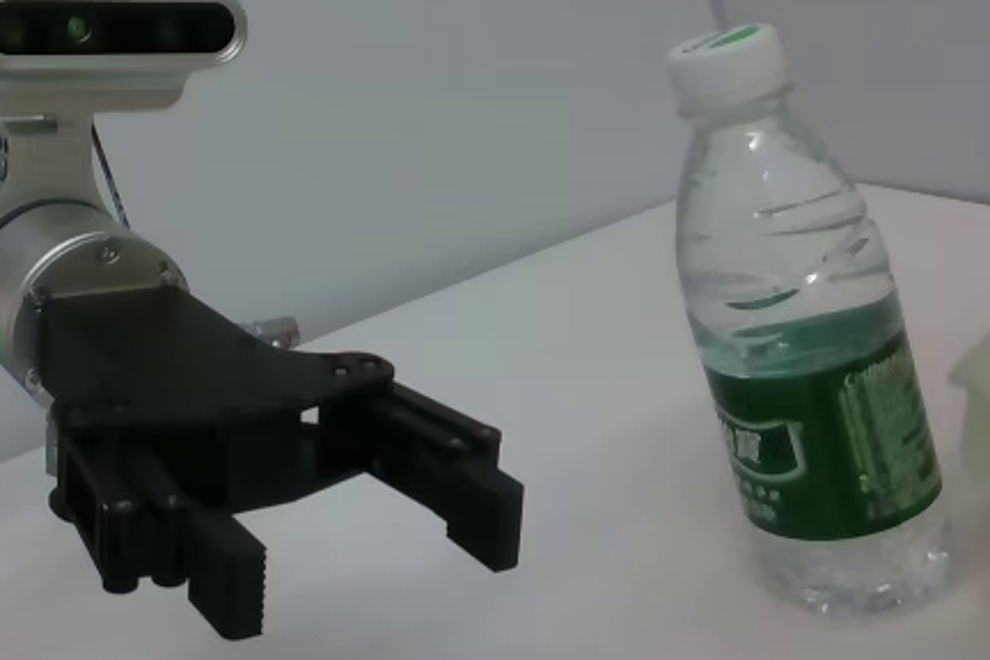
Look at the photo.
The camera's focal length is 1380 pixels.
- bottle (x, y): (x=805, y=365)
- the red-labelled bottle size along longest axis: not in this picture
